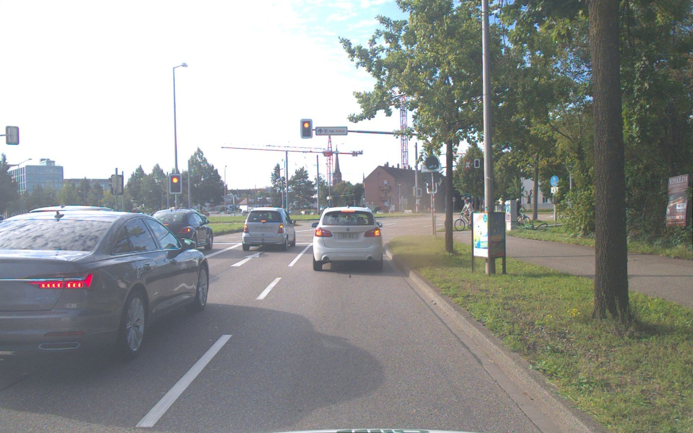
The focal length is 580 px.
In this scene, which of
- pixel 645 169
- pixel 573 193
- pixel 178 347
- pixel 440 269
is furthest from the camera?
pixel 573 193

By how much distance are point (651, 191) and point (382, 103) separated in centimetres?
791

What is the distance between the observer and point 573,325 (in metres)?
6.58

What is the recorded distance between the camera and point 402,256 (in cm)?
1670

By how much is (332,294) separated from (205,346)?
4.29 metres

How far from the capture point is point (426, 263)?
14159 mm

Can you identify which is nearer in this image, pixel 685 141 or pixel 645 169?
pixel 685 141

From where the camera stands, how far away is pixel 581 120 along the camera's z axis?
19545 millimetres

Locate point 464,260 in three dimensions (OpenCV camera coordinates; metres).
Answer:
(2.87, 1.15, 14.87)

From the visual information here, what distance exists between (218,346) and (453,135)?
36.6 ft

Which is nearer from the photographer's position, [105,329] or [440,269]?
[105,329]

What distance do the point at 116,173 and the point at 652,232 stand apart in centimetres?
2437

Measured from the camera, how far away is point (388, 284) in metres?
12.0

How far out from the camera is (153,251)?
22.4 ft

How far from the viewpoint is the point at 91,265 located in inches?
205

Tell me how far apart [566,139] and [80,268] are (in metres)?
19.6

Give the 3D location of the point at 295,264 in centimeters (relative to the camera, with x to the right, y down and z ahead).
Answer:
(-161, 139, 1647)

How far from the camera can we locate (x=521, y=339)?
616 centimetres

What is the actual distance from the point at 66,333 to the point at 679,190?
1400 centimetres

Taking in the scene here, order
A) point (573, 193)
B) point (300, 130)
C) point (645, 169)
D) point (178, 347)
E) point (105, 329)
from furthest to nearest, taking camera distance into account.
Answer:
point (300, 130), point (573, 193), point (645, 169), point (178, 347), point (105, 329)

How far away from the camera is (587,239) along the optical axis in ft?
61.9

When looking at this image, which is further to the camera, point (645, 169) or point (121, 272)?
point (645, 169)

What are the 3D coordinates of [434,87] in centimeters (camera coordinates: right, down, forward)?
(230, -334, 1623)
